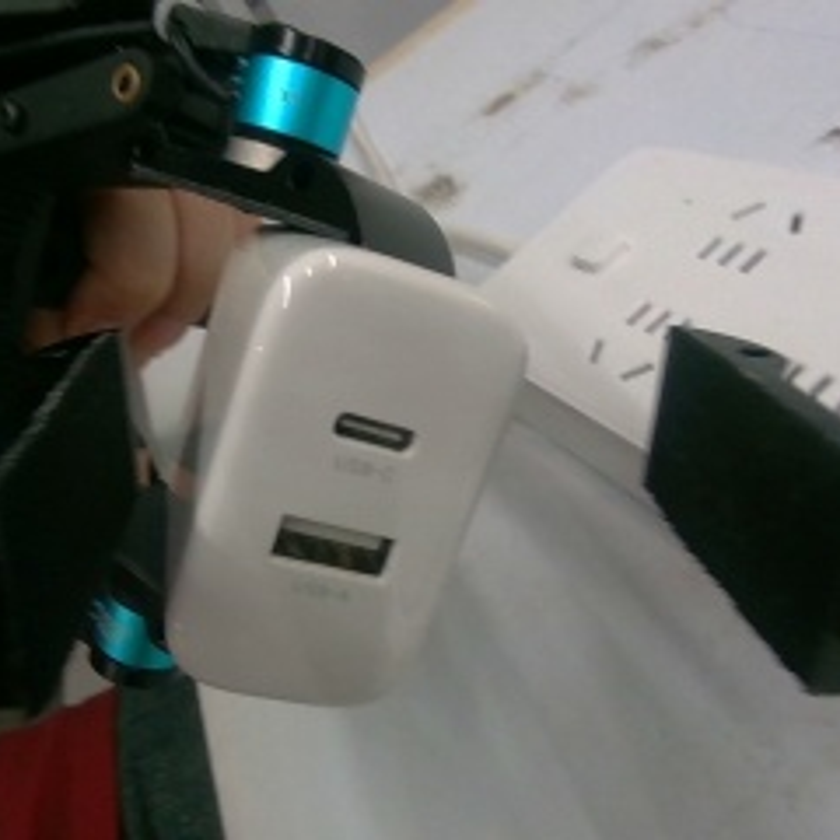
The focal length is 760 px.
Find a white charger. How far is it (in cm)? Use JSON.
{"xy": [362, 376], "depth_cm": 9.6}
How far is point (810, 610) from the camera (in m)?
0.078
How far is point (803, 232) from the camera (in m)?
0.179
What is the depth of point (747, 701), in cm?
15.0
